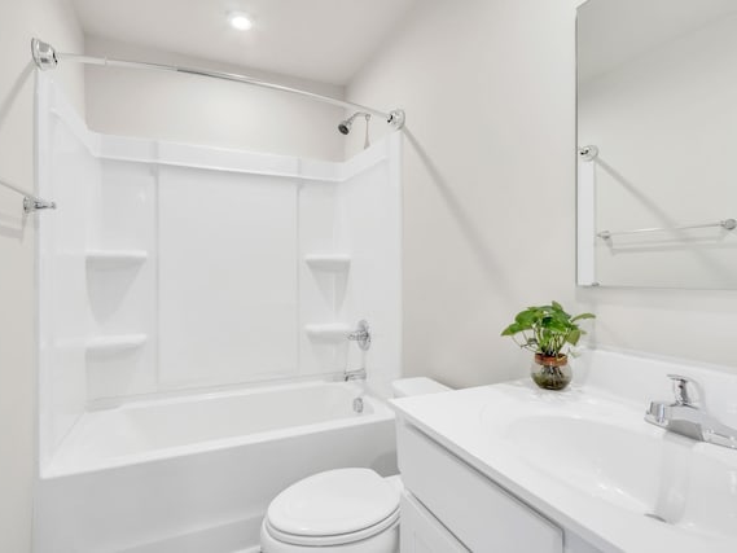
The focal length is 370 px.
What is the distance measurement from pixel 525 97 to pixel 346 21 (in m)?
1.25

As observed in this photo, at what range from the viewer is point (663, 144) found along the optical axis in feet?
3.00

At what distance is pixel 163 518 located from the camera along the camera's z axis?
138 cm

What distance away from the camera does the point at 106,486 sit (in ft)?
4.25

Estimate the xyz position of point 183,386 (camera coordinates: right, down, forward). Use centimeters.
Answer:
(-114, 67, 218)

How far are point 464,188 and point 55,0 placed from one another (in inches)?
77.0

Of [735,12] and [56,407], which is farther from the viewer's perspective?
[56,407]

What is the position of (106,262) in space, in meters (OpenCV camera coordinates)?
(-1.46, -0.08, 1.97)

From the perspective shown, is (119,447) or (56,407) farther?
(119,447)

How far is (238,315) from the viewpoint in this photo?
2335mm

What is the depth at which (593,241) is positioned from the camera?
1057mm

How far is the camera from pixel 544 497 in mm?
548

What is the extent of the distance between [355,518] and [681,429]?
923 mm

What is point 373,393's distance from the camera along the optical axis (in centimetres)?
216

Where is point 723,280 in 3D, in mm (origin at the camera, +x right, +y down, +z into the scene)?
(756, 8, 815)

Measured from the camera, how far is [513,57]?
4.33 feet

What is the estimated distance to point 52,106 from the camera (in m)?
1.39

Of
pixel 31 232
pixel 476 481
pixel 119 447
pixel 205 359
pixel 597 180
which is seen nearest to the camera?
pixel 476 481

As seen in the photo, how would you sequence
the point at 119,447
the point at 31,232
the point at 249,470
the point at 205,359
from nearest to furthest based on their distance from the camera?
the point at 31,232, the point at 249,470, the point at 119,447, the point at 205,359

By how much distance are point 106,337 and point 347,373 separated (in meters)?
1.42

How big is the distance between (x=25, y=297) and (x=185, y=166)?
1.25 m

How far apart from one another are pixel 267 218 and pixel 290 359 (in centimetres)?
97

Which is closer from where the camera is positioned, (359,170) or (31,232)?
(31,232)
